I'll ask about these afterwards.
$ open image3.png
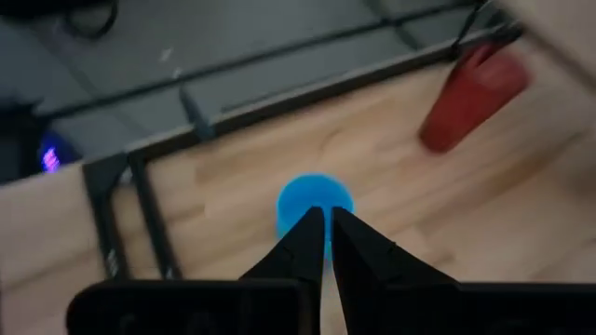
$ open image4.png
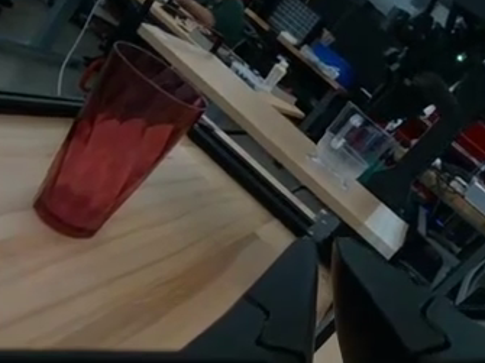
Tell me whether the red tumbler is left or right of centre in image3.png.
right
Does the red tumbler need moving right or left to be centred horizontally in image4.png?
right
